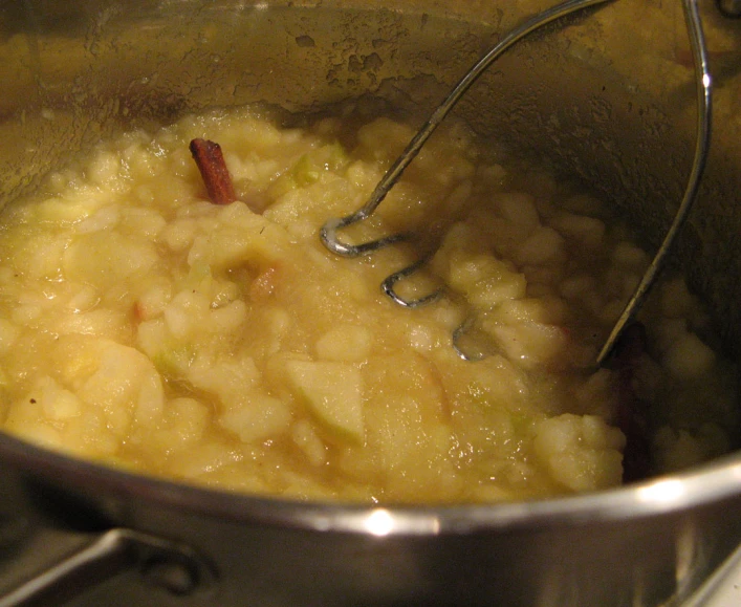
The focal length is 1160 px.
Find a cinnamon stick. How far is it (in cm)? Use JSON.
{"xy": [213, 171], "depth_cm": 40.0}
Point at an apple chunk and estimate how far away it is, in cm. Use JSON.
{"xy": [330, 395], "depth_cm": 33.5}
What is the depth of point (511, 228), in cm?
40.2
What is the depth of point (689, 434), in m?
0.35
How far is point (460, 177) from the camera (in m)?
0.42
